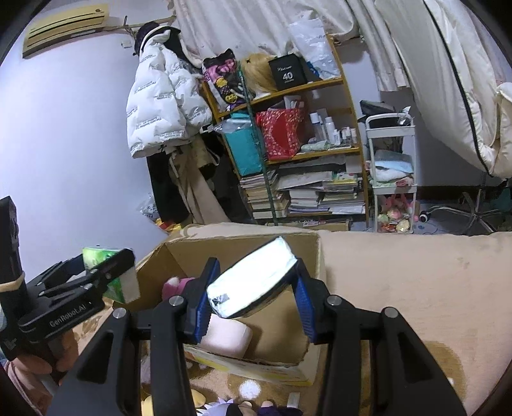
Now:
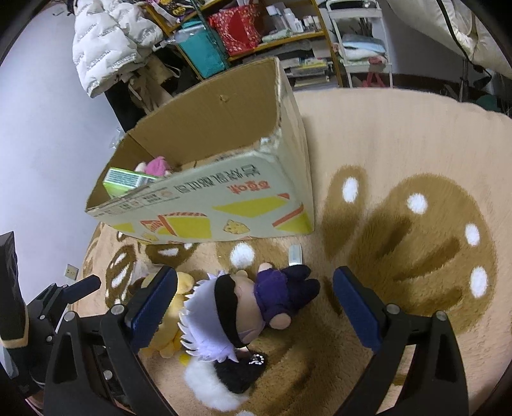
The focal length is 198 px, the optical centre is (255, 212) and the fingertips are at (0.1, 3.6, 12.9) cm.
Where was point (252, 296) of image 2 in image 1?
out of view
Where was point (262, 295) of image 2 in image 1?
out of view
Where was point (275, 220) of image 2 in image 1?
[283, 380]
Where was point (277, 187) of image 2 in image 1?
[292, 375]
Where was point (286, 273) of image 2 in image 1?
[282, 413]
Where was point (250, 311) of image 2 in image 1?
out of view
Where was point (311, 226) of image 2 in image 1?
[311, 383]
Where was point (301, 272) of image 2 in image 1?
[294, 414]
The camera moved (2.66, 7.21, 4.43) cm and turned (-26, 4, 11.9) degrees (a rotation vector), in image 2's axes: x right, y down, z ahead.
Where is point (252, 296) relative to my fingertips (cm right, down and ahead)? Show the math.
Match in image 1: out of view, so can't triangulate
Estimated depth ≈ 13.5 cm
Right of the camera ≈ -0.2 cm
Down from the camera ≈ 6.1 cm
Offset = (right, down, depth) - fingertips = (-0.2, 6.1, 13.5) - (0.1, 3.6, 12.9) = (-0.3, 2.5, 0.6) cm
Between the fingers? no
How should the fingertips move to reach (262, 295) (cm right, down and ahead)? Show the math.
Match in image 1: out of view, so can't triangulate
Estimated depth ≈ 13.3 cm
Right of the camera ≈ 0.6 cm
Down from the camera ≈ 5.9 cm
Offset = (right, down, depth) - fingertips = (0.6, 5.9, 13.3) - (0.1, 3.6, 12.9) = (0.5, 2.3, 0.4) cm
Between the fingers? no
